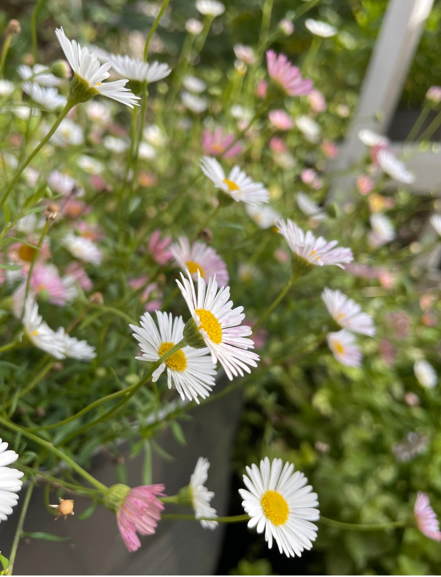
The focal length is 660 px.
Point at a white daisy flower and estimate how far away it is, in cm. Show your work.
Location: (219, 324)
Edge pixels: (188, 271), (247, 371)
Apparent size = sqrt((247 - 188)**2 + (371 - 271)**2) = 116 px
Actual size ~ 2.3 cm
Depth = focal length * actual size / apparent size = 660 * 2.3 / 116 = 13.1 cm
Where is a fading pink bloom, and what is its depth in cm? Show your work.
Location: (139, 514)
Edge pixels: (126, 546), (153, 485)
Apparent size = sqrt((153 - 126)**2 + (546 - 485)**2) = 67 px
Actual size ~ 1.4 cm
Depth = focal length * actual size / apparent size = 660 * 1.4 / 67 = 13.8 cm
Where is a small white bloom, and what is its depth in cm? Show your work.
Location: (281, 505)
Edge pixels: (261, 461), (303, 549)
Apparent size = sqrt((303 - 261)**2 + (549 - 461)**2) = 98 px
Actual size ~ 2.2 cm
Depth = focal length * actual size / apparent size = 660 * 2.2 / 98 = 14.8 cm
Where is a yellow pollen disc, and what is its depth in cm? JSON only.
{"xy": [275, 508], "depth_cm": 14.9}
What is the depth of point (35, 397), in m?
0.18
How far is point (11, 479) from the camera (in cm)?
12.2
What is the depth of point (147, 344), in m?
0.13
